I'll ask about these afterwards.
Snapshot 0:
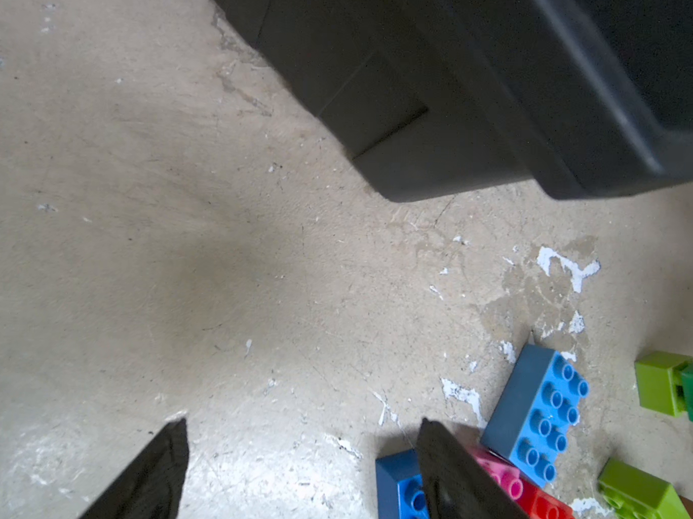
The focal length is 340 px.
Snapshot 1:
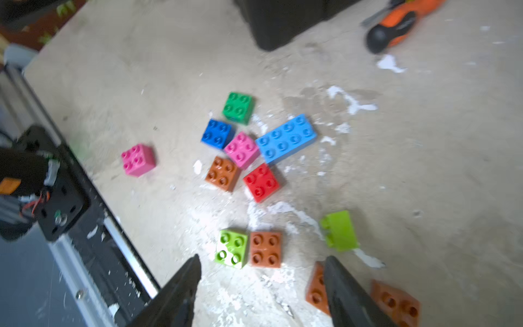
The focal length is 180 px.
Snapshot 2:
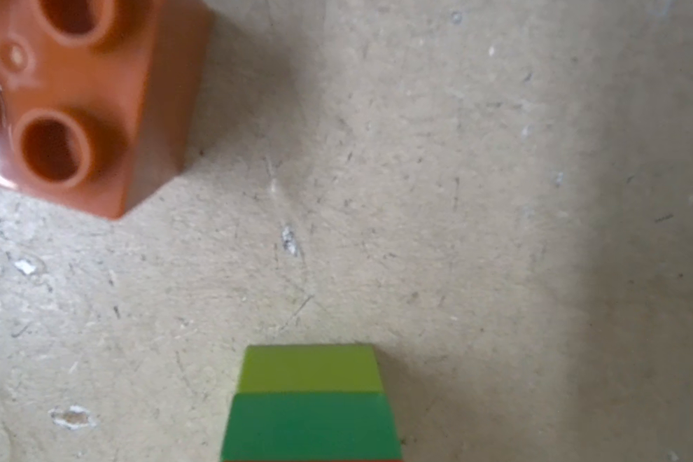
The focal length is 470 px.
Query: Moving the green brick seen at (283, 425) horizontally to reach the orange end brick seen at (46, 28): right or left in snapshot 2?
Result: left
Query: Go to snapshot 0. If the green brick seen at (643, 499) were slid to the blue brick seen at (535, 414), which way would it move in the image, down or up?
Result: up
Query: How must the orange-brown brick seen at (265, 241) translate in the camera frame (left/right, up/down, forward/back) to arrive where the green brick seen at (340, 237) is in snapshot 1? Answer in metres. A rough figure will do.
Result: 0.07 meters to the right / 0.01 meters up / 0.02 meters back
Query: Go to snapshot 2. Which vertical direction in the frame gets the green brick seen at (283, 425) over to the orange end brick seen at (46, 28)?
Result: up
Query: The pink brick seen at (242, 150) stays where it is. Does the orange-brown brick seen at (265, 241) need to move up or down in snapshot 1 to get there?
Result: up
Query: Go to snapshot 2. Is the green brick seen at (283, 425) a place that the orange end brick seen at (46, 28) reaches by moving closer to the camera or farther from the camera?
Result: farther
